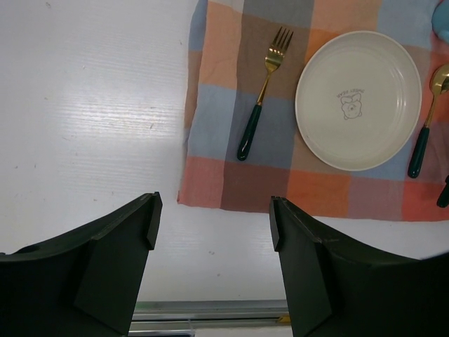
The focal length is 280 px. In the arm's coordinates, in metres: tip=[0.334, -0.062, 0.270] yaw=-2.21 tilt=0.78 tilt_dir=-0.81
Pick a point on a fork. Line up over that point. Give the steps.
Fork: pixel (278, 48)
Spot straight below the gripper: (192, 162)
Error right in the image ~ 0.120 m
Error up in the image ~ 0.160 m
Image right, in the arm's axes = (cos(yaw), sin(yaw)) = (cos(-2.21), sin(-2.21)) = (-0.597, -0.803)
Image up, in the arm's axes = (-sin(yaw), cos(yaw)) = (0.803, -0.597)
Move = error right * image right + error up * image up = 0.120 * (-0.597, -0.803) + 0.160 * (0.803, -0.597) = (0.057, -0.192) m
Target = tip + move = (0.334, -0.062) + (0.057, -0.192) = (0.391, -0.254) m
Length of the move = sqrt(0.057**2 + (-0.192)**2) = 0.200 m
Lined up before the move (within 0.02 m)? 0.200 >= 0.02, so no
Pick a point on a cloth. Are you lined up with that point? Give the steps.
Cloth: pixel (233, 31)
Spot straight below the gripper: (192, 162)
Error right in the image ~ 0.055 m
Error up in the image ~ 0.176 m
Image right, in the arm's axes = (cos(yaw), sin(yaw)) = (cos(-2.21), sin(-2.21)) = (-0.597, -0.803)
Image up, in the arm's axes = (-sin(yaw), cos(yaw)) = (0.803, -0.597)
Move = error right * image right + error up * image up = 0.055 * (-0.597, -0.803) + 0.176 * (0.803, -0.597) = (0.108, -0.149) m
Target = tip + move = (0.334, -0.062) + (0.108, -0.149) = (0.442, -0.211) m
Length of the move = sqrt(0.108**2 + (-0.149)**2) = 0.184 m
Lined up (within 0.02 m)? 0.184 >= 0.02, so no
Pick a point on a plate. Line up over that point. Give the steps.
Plate: pixel (358, 103)
Spot straight below the gripper: (192, 162)
Error right in the image ~ 0.253 m
Error up in the image ~ 0.089 m
Image right, in the arm's axes = (cos(yaw), sin(yaw)) = (cos(-2.21), sin(-2.21)) = (-0.597, -0.803)
Image up, in the arm's axes = (-sin(yaw), cos(yaw)) = (0.803, -0.597)
Move = error right * image right + error up * image up = 0.253 * (-0.597, -0.803) + 0.089 * (0.803, -0.597) = (-0.080, -0.256) m
Target = tip + move = (0.334, -0.062) + (-0.080, -0.256) = (0.254, -0.318) m
Length of the move = sqrt((-0.080)**2 + (-0.256)**2) = 0.268 m
Lined up before the move (within 0.02 m)? 0.268 >= 0.02, so no
